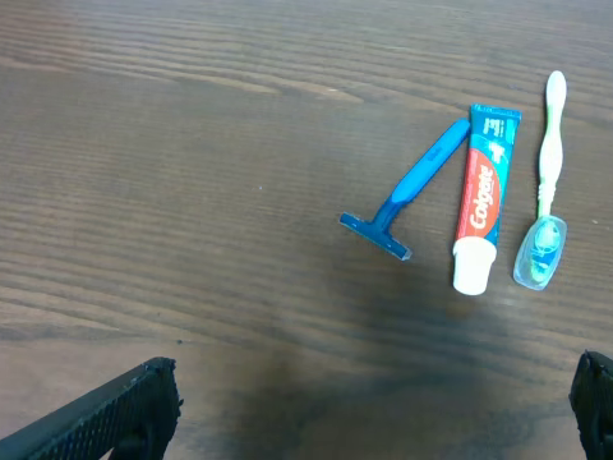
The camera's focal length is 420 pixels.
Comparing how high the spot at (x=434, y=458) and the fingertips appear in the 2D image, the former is lower.
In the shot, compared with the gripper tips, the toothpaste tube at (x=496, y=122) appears higher.
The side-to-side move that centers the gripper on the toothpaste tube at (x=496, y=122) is 8 centimetres to the right.
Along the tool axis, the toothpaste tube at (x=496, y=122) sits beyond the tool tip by 20 centimetres.
